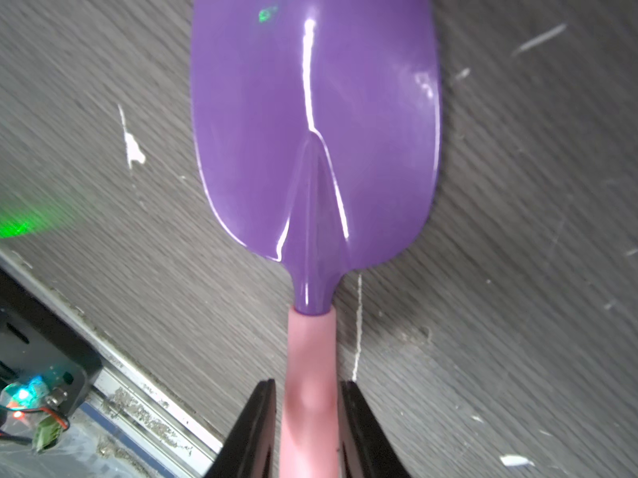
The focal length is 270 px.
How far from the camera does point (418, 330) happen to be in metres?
0.099

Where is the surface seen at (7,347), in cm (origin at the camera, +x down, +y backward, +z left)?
(5.6, -14.2, 17.2)

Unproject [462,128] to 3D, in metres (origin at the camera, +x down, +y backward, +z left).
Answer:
(-0.028, -0.075, -0.039)

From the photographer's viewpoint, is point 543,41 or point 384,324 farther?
point 384,324

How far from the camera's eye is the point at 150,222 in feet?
0.357

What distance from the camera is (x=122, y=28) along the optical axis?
3.32 inches

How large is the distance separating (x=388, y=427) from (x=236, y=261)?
9.5 centimetres

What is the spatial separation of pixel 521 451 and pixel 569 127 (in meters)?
0.113

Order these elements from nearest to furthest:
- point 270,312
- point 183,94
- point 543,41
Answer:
point 543,41 < point 183,94 < point 270,312

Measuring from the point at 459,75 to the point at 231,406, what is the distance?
0.163m

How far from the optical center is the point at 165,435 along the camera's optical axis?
160mm

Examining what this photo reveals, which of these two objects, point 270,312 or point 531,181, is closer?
point 531,181

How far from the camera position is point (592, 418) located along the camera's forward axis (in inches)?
3.78

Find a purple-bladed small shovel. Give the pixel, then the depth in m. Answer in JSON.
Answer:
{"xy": [316, 124], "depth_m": 0.077}

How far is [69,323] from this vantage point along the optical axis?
0.141 m

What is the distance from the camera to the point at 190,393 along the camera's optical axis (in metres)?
0.143

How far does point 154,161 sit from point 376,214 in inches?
3.26

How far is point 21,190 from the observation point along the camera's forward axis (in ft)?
0.388
